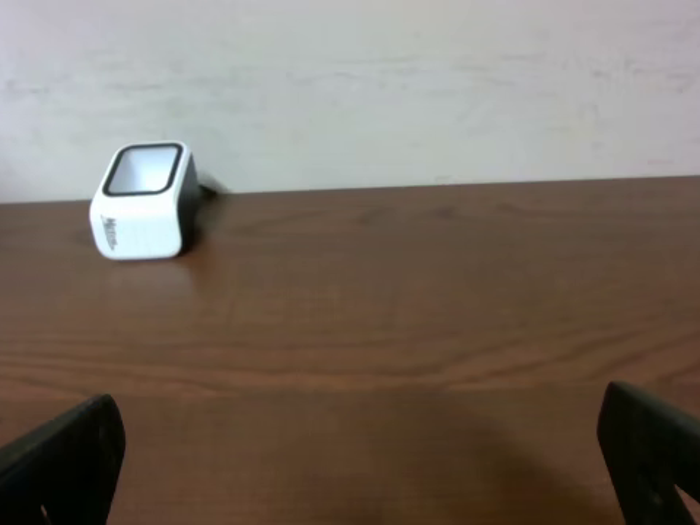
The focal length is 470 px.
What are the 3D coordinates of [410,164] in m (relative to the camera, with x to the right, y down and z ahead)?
(0.076, -0.123, 0.594)

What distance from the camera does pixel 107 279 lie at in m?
0.455

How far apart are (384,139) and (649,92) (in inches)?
12.28

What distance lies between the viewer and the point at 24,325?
0.399m

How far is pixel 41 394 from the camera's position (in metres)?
0.332

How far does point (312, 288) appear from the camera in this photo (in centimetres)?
42.4

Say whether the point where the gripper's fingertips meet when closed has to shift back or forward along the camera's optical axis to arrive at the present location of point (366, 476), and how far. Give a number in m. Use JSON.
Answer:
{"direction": "forward", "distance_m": 0.170}

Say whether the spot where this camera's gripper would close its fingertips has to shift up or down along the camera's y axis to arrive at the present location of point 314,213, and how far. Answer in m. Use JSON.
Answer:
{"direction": "up", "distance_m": 0.091}

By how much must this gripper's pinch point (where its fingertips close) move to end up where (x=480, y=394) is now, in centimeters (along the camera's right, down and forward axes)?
(8.6, 5.2, 21.5)

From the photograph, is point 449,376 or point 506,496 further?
point 449,376

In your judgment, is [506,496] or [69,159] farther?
[69,159]

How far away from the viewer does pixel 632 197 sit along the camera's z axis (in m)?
0.549

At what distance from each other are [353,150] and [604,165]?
316 millimetres

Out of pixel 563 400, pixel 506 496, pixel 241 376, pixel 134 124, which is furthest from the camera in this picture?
pixel 134 124

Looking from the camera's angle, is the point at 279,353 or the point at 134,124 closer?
the point at 279,353

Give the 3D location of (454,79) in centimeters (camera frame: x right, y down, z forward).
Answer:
(11.9, -20.9, 53.9)

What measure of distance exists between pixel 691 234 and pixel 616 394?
0.481 m

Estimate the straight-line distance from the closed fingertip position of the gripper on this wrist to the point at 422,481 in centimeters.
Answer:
19.0

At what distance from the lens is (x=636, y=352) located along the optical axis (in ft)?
1.098

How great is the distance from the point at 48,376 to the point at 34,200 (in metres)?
0.387

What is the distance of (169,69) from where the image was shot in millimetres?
538

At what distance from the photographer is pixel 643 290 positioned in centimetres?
39.5

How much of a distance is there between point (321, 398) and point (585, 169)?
1.544 feet

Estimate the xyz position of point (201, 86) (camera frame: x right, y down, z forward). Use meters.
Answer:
(-0.172, -0.204, 0.548)

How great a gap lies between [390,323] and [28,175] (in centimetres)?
53.2

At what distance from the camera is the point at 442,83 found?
1.777 ft

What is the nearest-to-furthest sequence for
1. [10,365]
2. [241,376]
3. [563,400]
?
[563,400] < [241,376] < [10,365]
